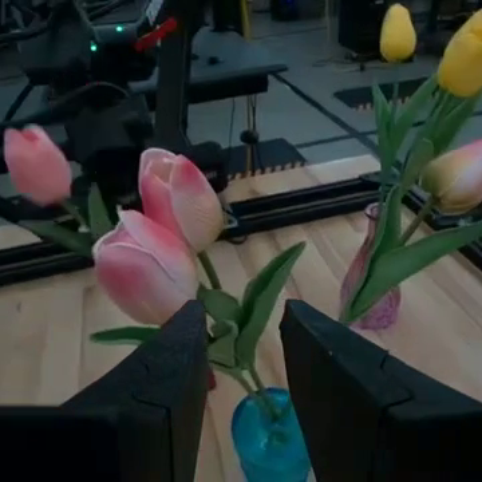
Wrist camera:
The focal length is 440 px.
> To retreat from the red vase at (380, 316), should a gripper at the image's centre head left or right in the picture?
left
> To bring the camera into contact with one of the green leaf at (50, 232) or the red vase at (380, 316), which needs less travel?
the green leaf
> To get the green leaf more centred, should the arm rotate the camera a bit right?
no
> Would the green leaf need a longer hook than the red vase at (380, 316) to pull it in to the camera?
no
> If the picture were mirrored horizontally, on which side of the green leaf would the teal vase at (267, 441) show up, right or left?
left
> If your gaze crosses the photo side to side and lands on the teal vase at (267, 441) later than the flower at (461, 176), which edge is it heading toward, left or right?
left
